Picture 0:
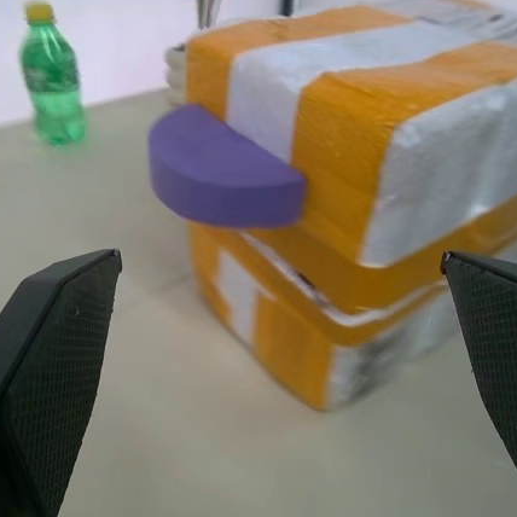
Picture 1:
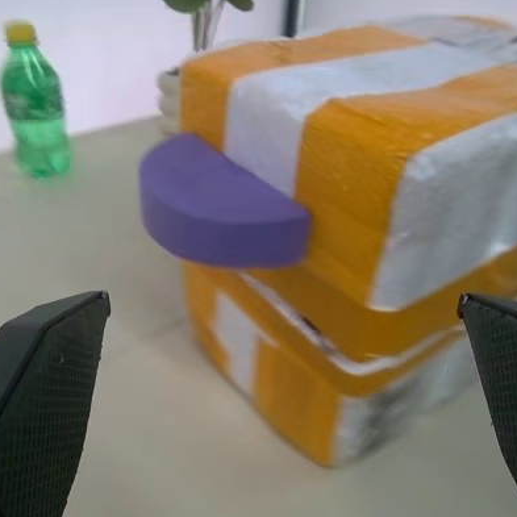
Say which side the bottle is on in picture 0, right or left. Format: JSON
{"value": "left"}
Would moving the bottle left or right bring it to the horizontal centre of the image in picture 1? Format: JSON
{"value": "right"}
